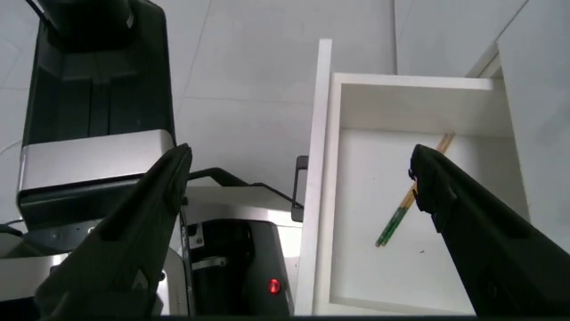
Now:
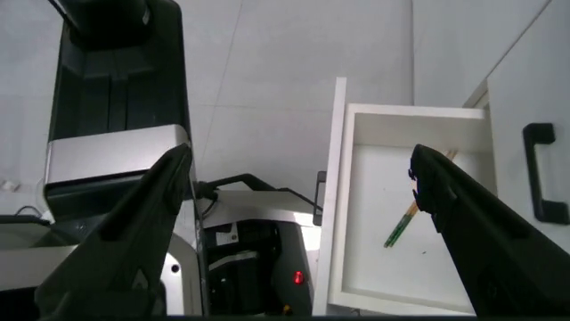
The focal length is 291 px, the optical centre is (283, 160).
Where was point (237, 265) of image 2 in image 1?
[199, 274]
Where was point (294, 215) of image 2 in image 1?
[269, 213]
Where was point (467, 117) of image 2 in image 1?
[472, 88]
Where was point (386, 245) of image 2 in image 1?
[377, 244]
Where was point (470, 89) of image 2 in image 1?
[472, 59]
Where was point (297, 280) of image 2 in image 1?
[273, 289]
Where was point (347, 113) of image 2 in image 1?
[333, 84]
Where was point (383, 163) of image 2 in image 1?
[372, 149]
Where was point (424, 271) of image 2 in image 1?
[424, 274]
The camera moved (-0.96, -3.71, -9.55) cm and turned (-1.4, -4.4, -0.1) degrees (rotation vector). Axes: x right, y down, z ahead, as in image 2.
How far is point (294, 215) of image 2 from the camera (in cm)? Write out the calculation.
Match in image 1: (269, 213)
Lens distortion: small
Without the rotation = (269, 213) rotated by (1.4, 4.4, 0.1) degrees = (291, 206)
Parallax in y = 206 − 215 = -9 px, too small to triangulate
Estimated depth ≈ 70.6 cm
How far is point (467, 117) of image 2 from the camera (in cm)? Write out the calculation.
Match in image 1: (472, 88)
Lens distortion: small
Without the rotation = (472, 88) rotated by (1.4, 4.4, 0.1) degrees = (507, 77)
Parallax in x = 507 − 467 = 40 px
Pixels from centre = 507 − 283 = 224 px
Depth = (focal length × move right − pixels from centre × move ahead) / parallax = (291 × (-0.96) − 224 × (-9.55)) / 40 = (-279.36 − (-2139.2)) / 40 = 1859.84 / 40 = 46.5 cm
